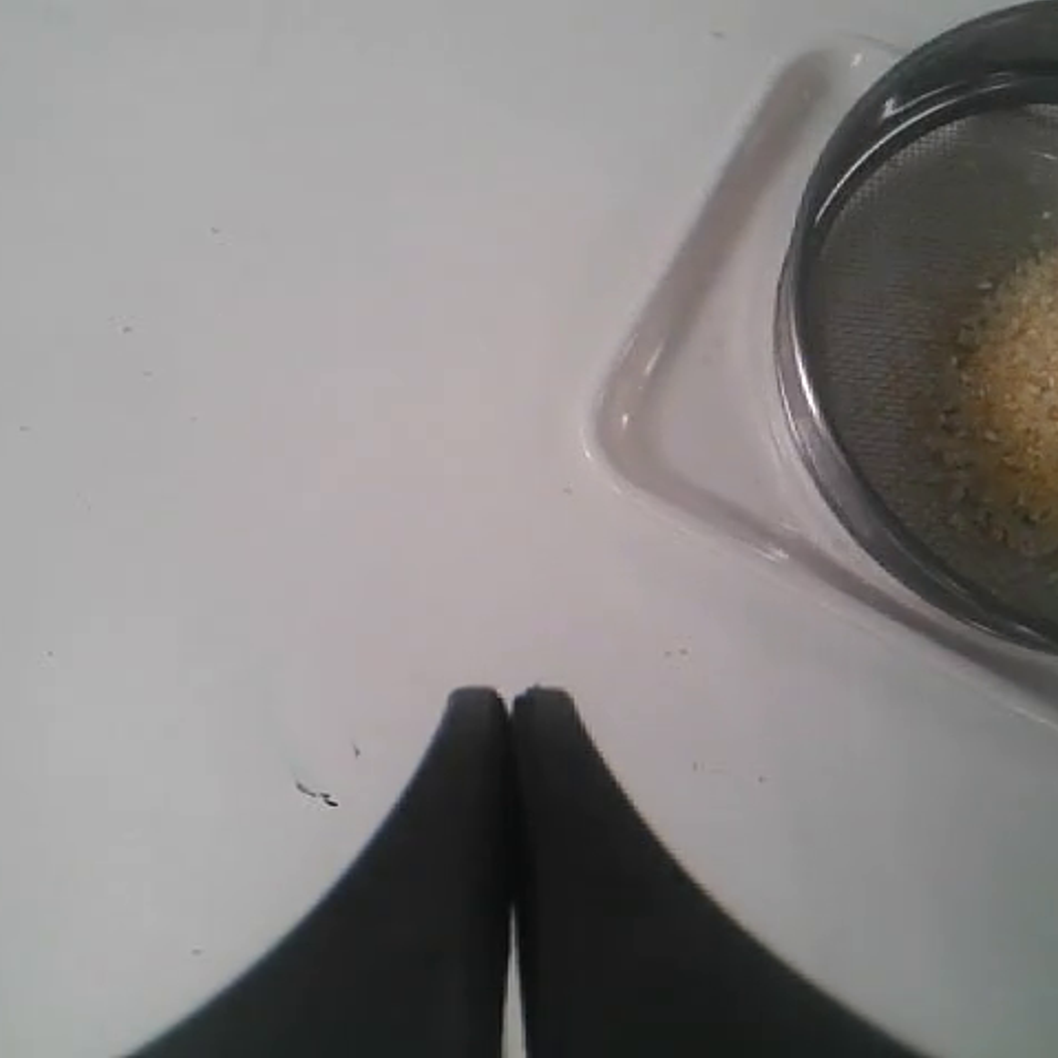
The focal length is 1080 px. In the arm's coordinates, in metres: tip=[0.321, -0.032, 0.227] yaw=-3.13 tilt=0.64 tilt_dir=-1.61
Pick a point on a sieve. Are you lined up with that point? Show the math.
Sieve: pixel (1050, 118)
Going straight down, the gripper lands at: (468, 785)
Offset right in the picture ≈ 0.201 m
Offset up in the picture ≈ 0.225 m
Picture right, in the arm's axes = (cos(yaw), sin(yaw)) = (cos(-3.13), sin(-3.13)) = (-1.000, -0.012)
Picture up, in the arm's axes = (-sin(yaw), cos(yaw)) = (0.012, -1.000)
Move = offset right × picture right + offset up × picture up = 0.201 × (-1.000, -0.012) + 0.225 × (0.012, -1.000) = (-0.198, -0.227) m
Goal = tip + move = (0.321, -0.032) + (-0.198, -0.227) = (0.123, -0.259) m
Distance to move = √((-0.198)² + (-0.227)²) = 0.301 m
Lined up (within 0.02 m)? 0.301 ≥ 0.02, so no
